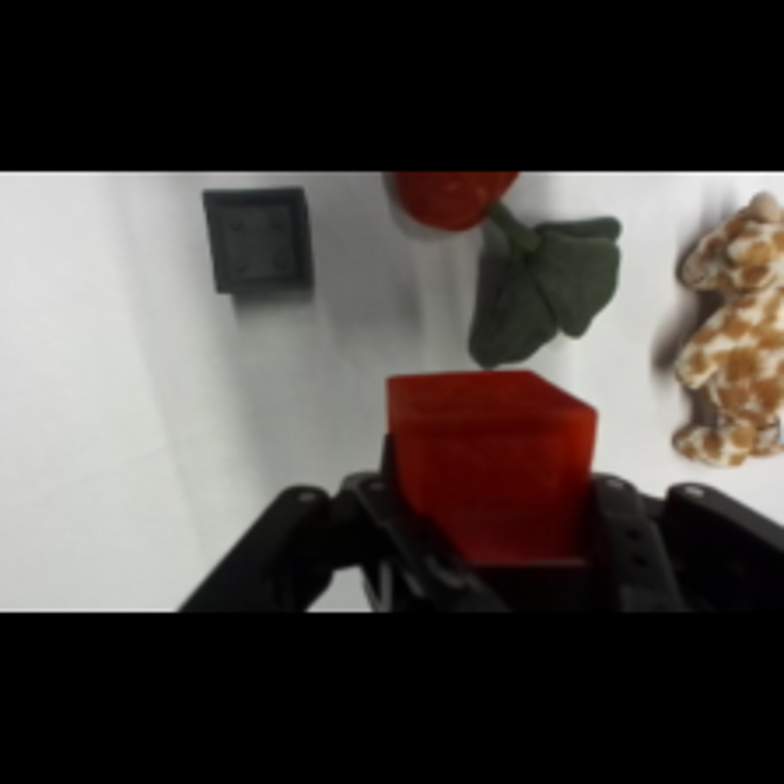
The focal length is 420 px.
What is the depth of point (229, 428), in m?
0.307
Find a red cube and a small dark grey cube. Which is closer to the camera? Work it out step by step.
Red cube: at (498, 460), depth ~ 11.3 cm
Small dark grey cube: at (260, 239), depth ~ 23.8 cm
Depths: 11.3 < 23.8
Closer: red cube
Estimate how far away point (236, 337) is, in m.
0.293
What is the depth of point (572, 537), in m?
0.119
